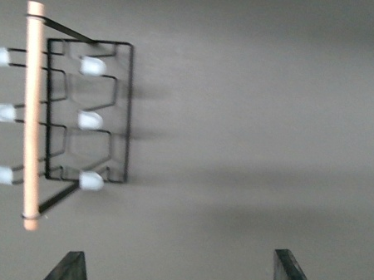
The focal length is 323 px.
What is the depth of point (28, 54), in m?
0.342
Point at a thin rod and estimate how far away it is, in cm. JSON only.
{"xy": [33, 113], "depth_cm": 35.3}
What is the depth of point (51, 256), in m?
0.560
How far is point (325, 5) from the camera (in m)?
0.498
